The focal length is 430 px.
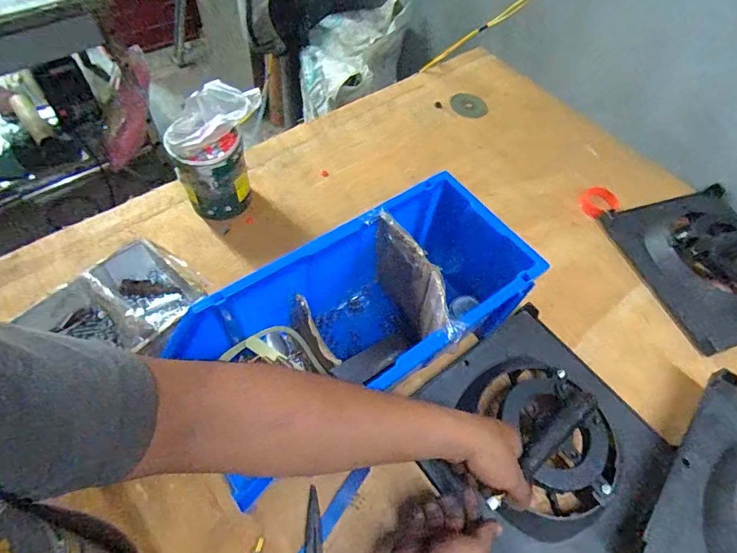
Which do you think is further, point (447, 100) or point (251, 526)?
point (447, 100)

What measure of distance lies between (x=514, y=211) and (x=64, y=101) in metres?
1.457

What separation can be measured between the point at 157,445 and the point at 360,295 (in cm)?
35.1

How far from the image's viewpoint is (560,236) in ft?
2.570

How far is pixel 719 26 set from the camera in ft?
2.462

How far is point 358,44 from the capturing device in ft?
3.798

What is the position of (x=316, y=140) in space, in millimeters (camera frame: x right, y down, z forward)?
(-104, -272, 852)

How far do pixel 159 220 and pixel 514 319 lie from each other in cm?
60.9

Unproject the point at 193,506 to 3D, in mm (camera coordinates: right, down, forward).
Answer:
(-211, 276, 513)

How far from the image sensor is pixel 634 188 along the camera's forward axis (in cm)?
86.7

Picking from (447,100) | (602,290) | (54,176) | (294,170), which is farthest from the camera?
(54,176)

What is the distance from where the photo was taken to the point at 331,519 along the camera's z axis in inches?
20.15

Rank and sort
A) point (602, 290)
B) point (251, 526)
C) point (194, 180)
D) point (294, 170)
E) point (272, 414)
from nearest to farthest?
point (272, 414) → point (251, 526) → point (194, 180) → point (602, 290) → point (294, 170)

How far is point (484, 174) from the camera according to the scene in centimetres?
85.3

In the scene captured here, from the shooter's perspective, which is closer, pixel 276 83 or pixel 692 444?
pixel 692 444

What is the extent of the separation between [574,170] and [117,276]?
86.0cm

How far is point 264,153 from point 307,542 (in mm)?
641

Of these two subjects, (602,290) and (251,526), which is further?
(602,290)

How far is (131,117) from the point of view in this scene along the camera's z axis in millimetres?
1390

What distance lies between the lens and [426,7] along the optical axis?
1.119 m

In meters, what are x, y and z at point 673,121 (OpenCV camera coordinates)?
(0.622, -0.315, 0.870)

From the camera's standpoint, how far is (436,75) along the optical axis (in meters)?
1.004

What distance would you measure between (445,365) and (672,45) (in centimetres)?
75.1
